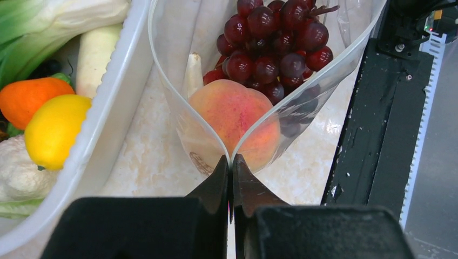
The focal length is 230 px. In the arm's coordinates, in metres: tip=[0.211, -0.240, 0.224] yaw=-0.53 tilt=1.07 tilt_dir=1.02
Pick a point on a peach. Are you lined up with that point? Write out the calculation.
Peach: at (231, 105)
Spot straight below the gripper: (229, 170)
Error right in the image ≈ -0.001 m
Error up in the image ≈ 0.038 m
Image right, in the arm's axes = (cos(yaw), sin(yaw)) = (cos(-0.53), sin(-0.53)) = (0.863, -0.506)
Image up, in the arm's axes = (-sin(yaw), cos(yaw)) = (0.506, 0.863)
Move = error right * image right + error up * image up = -0.001 * (0.863, -0.506) + 0.038 * (0.506, 0.863) = (0.018, 0.033) m
Goal = tip + move = (0.211, -0.240) + (0.018, 0.033) = (0.229, -0.207) m
Distance to move = sqrt(0.018^2 + 0.033^2) = 0.038 m
Lined up (within 0.02 m)? 0.038 >= 0.02, so no
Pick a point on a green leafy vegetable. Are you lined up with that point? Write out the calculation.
Green leafy vegetable: at (14, 210)
Spot straight below the gripper: (229, 170)
Error right in the image ≈ -0.211 m
Error up in the image ≈ -0.042 m
Image right, in the arm's axes = (cos(yaw), sin(yaw)) = (cos(-0.53), sin(-0.53)) = (0.863, -0.506)
Image up, in the arm's axes = (-sin(yaw), cos(yaw)) = (0.506, 0.863)
Move = error right * image right + error up * image up = -0.211 * (0.863, -0.506) + (-0.042) * (0.506, 0.863) = (-0.203, 0.071) m
Goal = tip + move = (0.211, -0.240) + (-0.203, 0.071) = (0.008, -0.169) m
Distance to move = sqrt((-0.203)^2 + 0.071^2) = 0.215 m
Lined up (within 0.02 m)? 0.215 >= 0.02, so no
